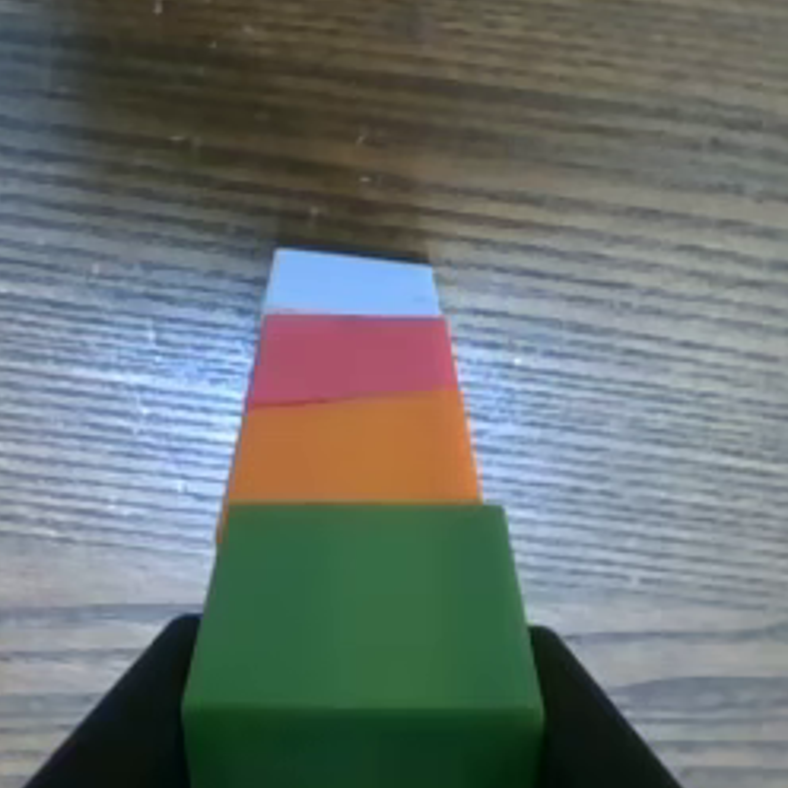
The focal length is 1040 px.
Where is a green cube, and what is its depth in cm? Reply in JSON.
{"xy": [366, 716], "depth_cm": 7.4}
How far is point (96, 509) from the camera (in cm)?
18.9
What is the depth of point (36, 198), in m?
0.166
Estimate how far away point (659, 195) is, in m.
0.165
